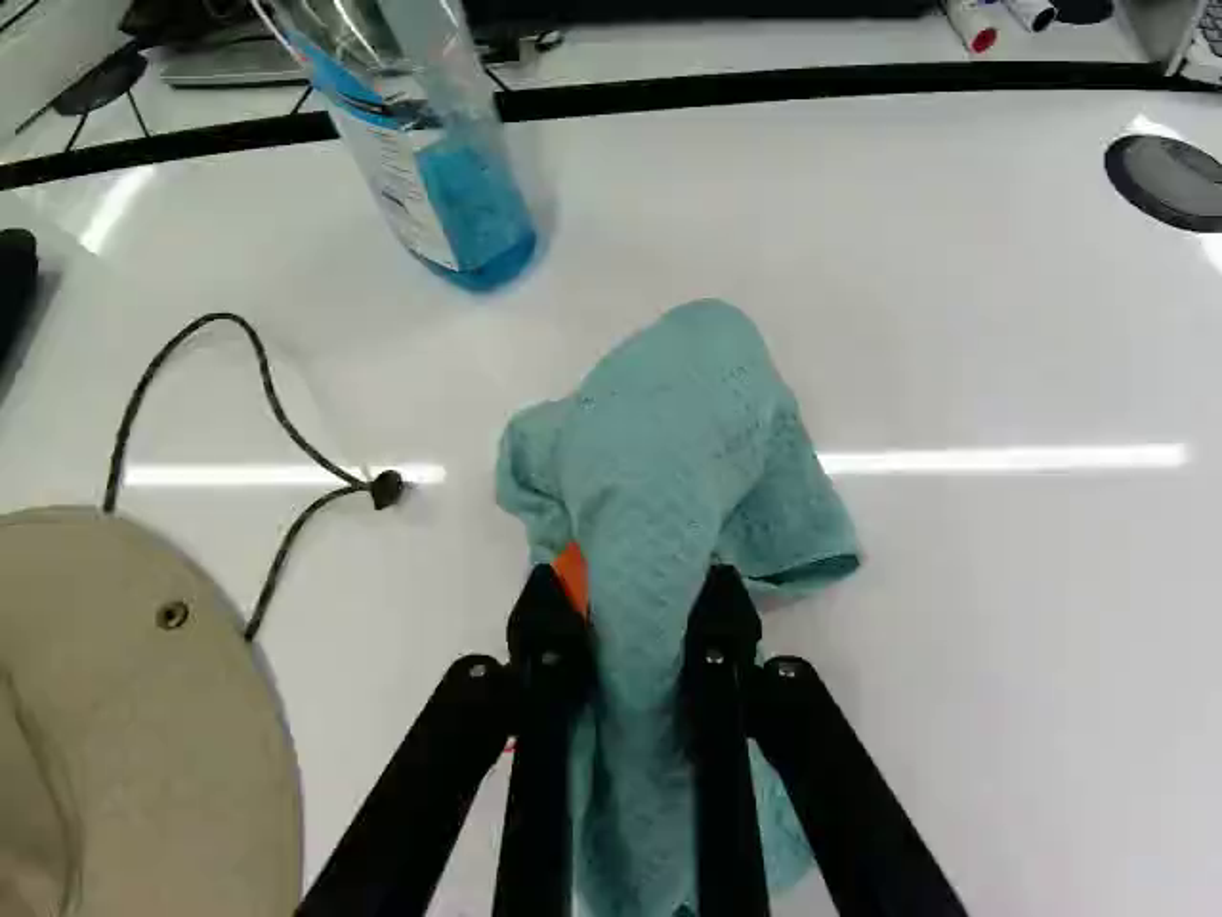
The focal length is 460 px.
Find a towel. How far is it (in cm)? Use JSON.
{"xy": [673, 467], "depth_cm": 12.3}
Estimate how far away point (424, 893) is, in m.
0.093
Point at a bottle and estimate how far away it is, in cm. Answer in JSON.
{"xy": [396, 71], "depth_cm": 16.9}
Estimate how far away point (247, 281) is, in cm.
28.5
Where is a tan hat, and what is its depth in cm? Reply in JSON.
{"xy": [149, 797], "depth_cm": 17.3}
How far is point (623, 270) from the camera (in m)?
0.271
